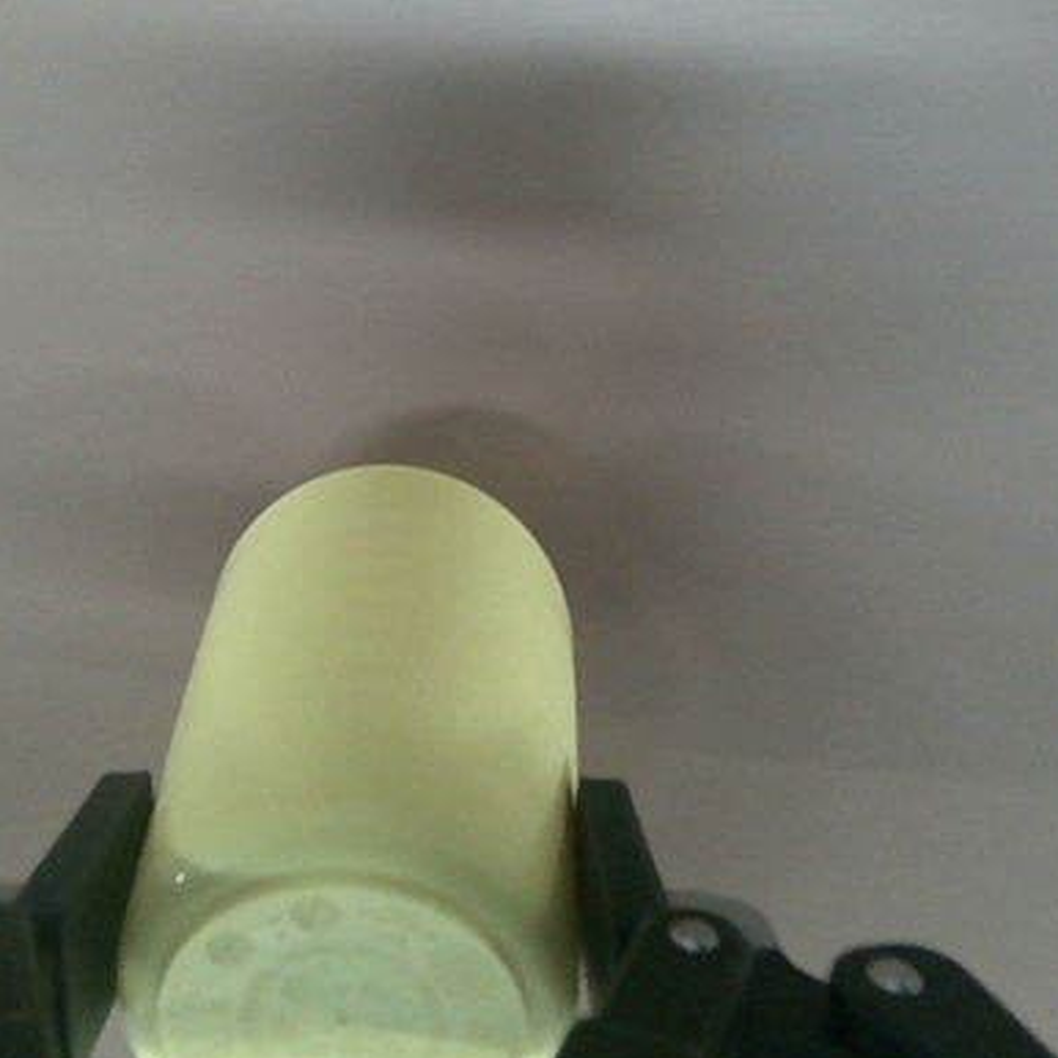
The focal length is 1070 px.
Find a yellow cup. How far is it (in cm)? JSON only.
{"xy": [353, 924], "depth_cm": 11.9}
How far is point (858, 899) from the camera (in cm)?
27.8
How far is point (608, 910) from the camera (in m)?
0.121
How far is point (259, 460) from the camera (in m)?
0.255
